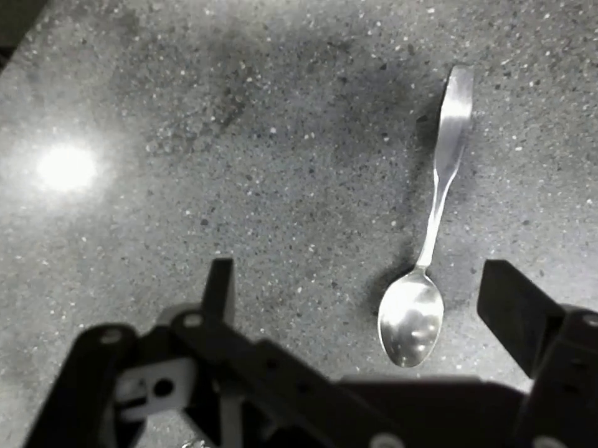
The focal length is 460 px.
From this vantage point, how far off is the point at (341, 287)? Report lengths in millimetres. Leave out the unit.
Answer:
274
What's the camera depth reading for the point at (96, 114)? Report lengths in millimetres. Leave out the unit.
Answer:
228
Depth reading at the point at (208, 168)? Report lengths in millimetres. Leave out the unit.
Answer:
242
Under 200 mm from the camera, the point at (269, 317)? Answer yes or no.
Answer:
no
Quick one: depth of the point at (286, 208)? Report lengths in millimetres. Leave out the unit.
Answer:
253
Under 100 mm from the camera, the point at (18, 82)? Answer yes or no.
Answer:
no
How far apart are the point at (286, 208) and the point at (96, 114) in real space, point to point? Report lengths in millimetres. Leave out the unit.
Answer:
111
